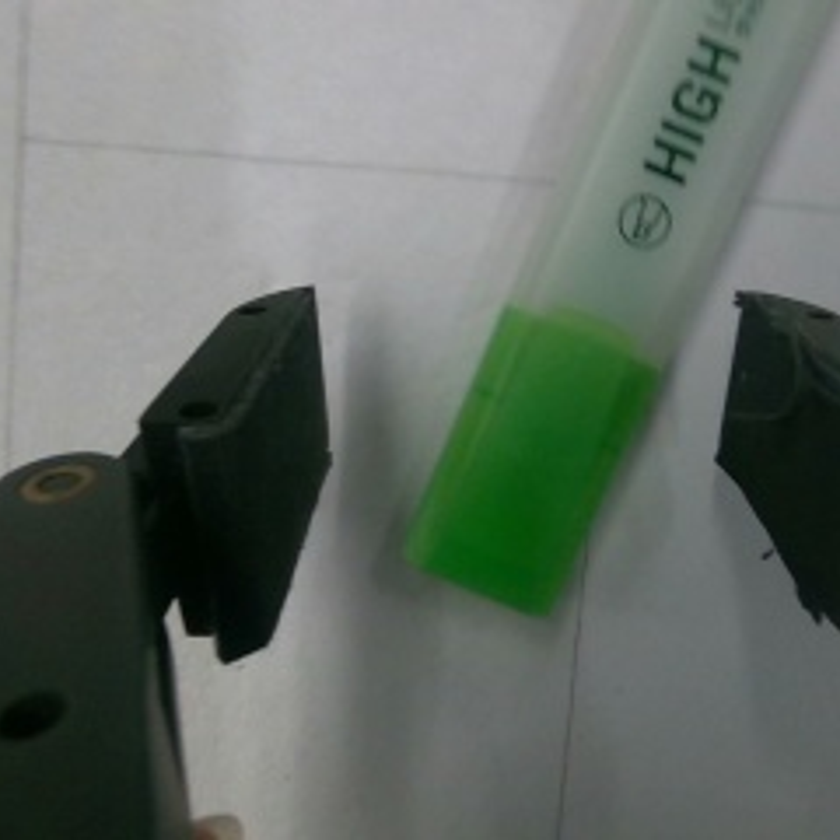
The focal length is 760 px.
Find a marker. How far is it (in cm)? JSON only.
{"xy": [652, 187], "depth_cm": 11.2}
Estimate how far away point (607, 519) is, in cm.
12.0
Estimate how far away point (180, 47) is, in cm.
11.4
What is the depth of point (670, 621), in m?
0.121
